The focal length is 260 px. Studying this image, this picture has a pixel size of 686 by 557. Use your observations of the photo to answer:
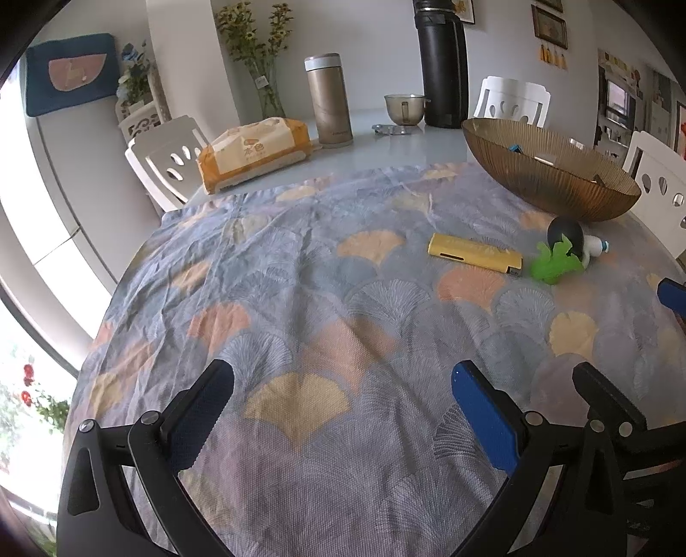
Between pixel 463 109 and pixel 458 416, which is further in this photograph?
pixel 463 109

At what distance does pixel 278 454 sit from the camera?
0.11 meters

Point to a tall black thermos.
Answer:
(444, 64)

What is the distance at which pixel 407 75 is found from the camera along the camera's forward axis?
765 millimetres

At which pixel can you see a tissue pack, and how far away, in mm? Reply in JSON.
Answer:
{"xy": [253, 152], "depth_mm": 377}

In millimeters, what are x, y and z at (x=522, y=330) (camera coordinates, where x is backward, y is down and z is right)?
(-143, 29, 120)

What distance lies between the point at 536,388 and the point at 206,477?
193 millimetres

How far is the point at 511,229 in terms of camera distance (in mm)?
218

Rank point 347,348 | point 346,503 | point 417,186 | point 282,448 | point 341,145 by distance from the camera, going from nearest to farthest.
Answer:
point 346,503, point 282,448, point 347,348, point 417,186, point 341,145

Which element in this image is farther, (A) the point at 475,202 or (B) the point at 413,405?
(A) the point at 475,202

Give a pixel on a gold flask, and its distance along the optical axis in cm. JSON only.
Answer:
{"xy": [328, 103], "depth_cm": 41.3}

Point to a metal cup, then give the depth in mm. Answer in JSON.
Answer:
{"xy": [403, 109], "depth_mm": 522}

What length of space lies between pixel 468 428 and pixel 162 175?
0.70 metres

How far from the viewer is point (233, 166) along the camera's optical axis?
374 mm

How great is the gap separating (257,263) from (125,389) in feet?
0.54

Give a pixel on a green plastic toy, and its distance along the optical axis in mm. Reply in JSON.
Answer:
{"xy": [554, 262], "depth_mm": 151}

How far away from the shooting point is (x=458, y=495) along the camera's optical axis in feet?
0.28

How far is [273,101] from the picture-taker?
0.76 m

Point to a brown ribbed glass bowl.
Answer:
[549, 180]

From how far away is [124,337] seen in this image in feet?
0.61

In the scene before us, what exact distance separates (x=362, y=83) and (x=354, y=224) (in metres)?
0.90

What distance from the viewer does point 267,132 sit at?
38.6 centimetres

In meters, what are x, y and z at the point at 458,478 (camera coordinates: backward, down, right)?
(-0.092, 0.092, 0.057)
